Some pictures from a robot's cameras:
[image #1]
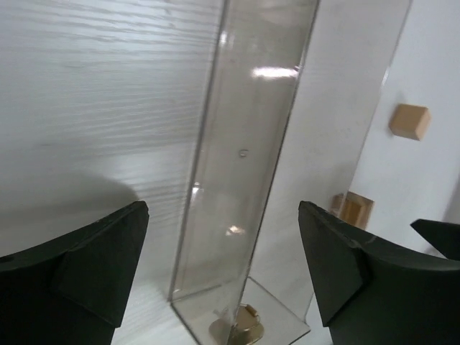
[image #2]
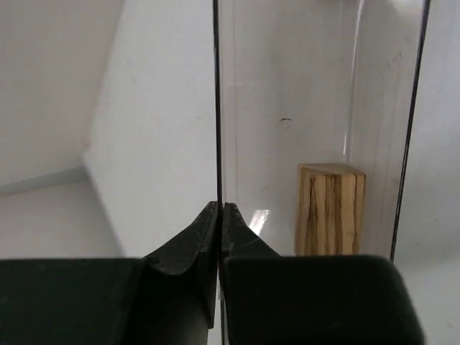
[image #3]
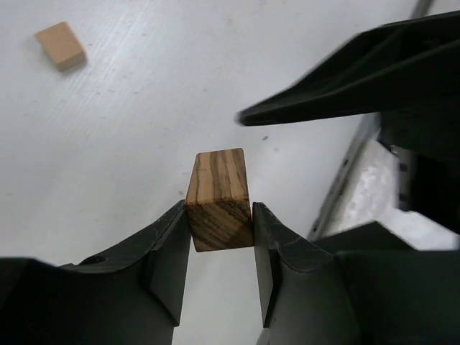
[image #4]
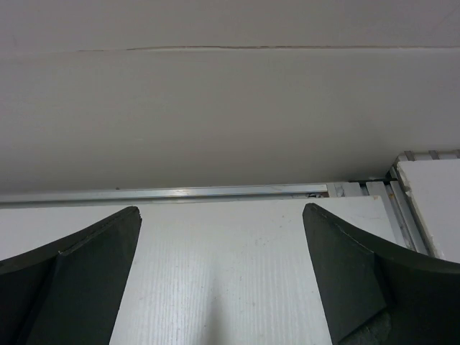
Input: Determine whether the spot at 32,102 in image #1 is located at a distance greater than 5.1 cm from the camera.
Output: Yep.
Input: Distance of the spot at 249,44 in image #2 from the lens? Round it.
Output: 21 cm.
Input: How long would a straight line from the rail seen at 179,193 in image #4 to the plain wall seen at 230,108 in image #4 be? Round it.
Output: 11 cm.
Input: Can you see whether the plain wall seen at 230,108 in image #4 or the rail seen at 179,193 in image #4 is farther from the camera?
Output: The rail.
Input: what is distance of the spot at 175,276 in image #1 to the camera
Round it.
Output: 19 cm.
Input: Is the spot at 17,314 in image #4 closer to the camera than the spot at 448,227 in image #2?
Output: Yep.
